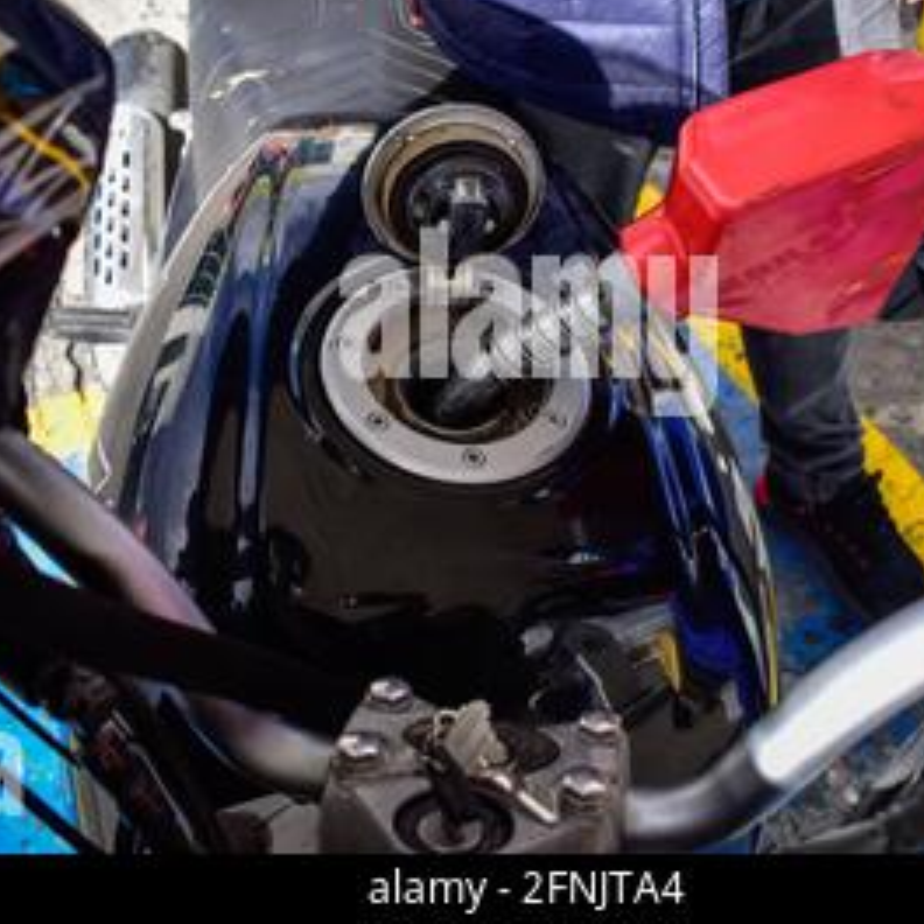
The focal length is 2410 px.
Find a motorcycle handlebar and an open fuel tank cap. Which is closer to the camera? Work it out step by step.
Motorcycle handlebar: at (848, 705), depth: about 81.3 cm
Open fuel tank cap: at (453, 180), depth: about 111.6 cm
Depths: 81.3 < 111.6
Closer: motorcycle handlebar
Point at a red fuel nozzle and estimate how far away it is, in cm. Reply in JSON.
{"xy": [869, 173], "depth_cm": 101.7}
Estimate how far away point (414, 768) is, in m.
0.819
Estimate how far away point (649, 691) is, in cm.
98.2
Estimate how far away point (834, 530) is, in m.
1.589
